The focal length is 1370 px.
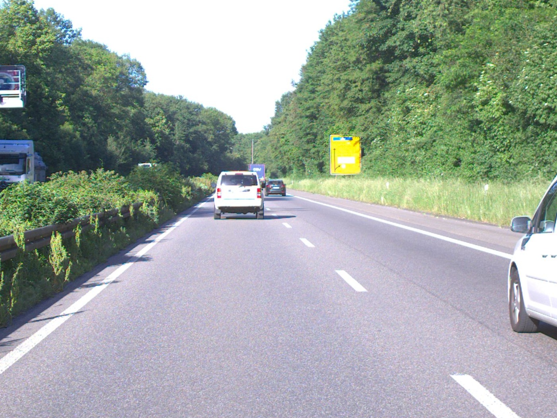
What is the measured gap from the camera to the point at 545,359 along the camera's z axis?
1165cm

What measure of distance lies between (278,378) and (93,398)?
1.53 metres

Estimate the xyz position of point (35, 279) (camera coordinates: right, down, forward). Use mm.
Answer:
(-3078, 891, 17354)

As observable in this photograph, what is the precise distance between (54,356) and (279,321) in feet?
11.4

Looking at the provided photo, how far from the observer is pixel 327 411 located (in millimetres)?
8887

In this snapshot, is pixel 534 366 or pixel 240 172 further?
pixel 240 172

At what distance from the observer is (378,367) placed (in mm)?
11104

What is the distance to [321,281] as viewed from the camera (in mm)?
19693

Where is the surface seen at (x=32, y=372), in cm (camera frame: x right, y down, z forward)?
(-188, 124, 1045)

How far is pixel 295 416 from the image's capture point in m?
8.75

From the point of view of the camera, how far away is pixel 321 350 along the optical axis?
11961mm

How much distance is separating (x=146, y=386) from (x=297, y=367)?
1.50 meters

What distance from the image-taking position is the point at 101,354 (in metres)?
11.6

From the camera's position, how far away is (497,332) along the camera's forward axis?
44.2ft

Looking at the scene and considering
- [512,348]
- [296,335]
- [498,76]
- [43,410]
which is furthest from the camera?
[498,76]

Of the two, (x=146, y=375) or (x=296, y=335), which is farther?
(x=296, y=335)

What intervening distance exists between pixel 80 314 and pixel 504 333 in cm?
463

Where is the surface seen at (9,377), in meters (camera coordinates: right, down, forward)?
(-2.03, 1.26, 10.31)

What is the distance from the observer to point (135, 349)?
12.0 m

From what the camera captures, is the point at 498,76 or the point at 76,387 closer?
the point at 76,387

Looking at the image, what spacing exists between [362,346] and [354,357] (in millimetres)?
841

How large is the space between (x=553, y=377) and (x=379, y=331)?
3.18m

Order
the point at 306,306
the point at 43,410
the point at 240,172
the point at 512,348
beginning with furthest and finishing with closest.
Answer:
1. the point at 240,172
2. the point at 306,306
3. the point at 512,348
4. the point at 43,410
